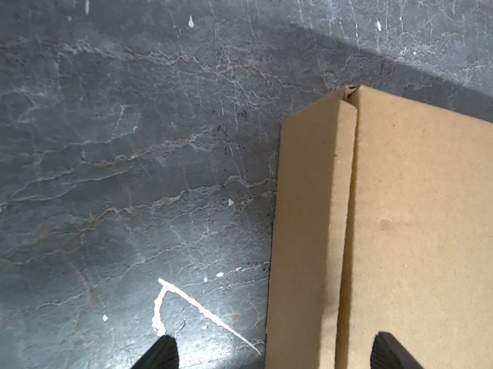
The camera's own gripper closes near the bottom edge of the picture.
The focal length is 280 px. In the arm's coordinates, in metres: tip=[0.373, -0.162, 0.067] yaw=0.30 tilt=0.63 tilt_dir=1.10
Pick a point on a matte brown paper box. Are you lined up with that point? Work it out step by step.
Matte brown paper box: at (436, 226)
Going straight down, the gripper lands at: (223, 298)
Error right in the image ≈ 0.091 m
Error up in the image ≈ 0.035 m
Image right, in the arm's axes = (cos(yaw), sin(yaw)) = (cos(0.30), sin(0.30)) = (0.955, 0.296)
Image up, in the arm's axes = (-sin(yaw), cos(yaw)) = (-0.296, 0.955)
Move = error right · image right + error up · image up = 0.091 · (0.955, 0.296) + 0.035 · (-0.296, 0.955) = (0.077, 0.060) m
Target = tip + move = (0.373, -0.162) + (0.077, 0.060) = (0.450, -0.102) m
Distance to move = √(0.077² + 0.060²) = 0.098 m
Lined up (within 0.02 m)? 0.098 ≥ 0.02, so no
